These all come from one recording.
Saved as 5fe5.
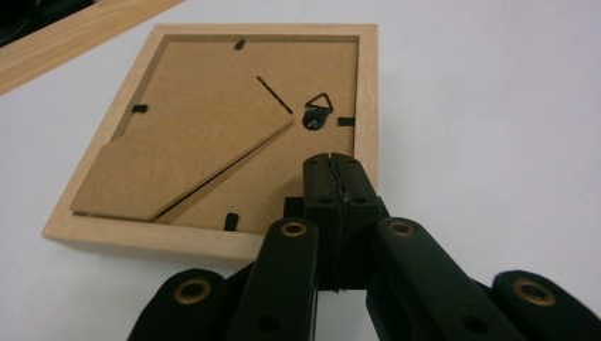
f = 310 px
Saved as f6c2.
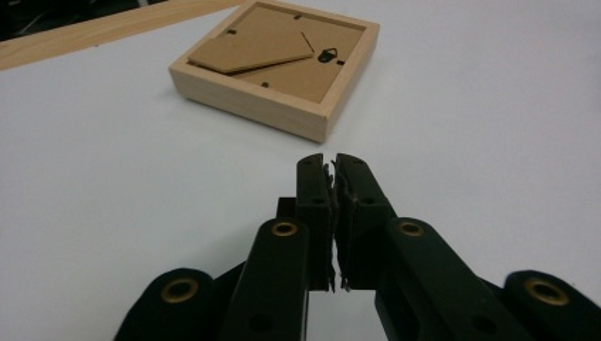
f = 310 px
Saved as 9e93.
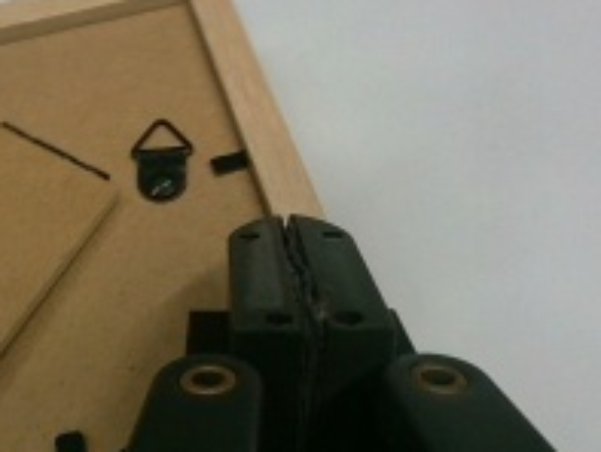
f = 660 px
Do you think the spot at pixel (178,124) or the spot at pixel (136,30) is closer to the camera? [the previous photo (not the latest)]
the spot at pixel (178,124)

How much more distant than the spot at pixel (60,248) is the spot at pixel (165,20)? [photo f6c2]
17.9 cm

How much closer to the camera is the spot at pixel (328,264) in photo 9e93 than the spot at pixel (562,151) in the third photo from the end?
5.0 cm

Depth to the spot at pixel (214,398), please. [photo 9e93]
6.9 cm

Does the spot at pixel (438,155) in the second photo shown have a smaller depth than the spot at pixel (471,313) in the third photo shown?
no

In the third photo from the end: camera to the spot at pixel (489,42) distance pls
18.0 cm

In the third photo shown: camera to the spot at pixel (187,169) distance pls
14.9 cm

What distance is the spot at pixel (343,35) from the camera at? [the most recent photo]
19.0 cm

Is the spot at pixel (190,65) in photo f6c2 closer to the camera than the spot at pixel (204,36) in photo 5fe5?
no

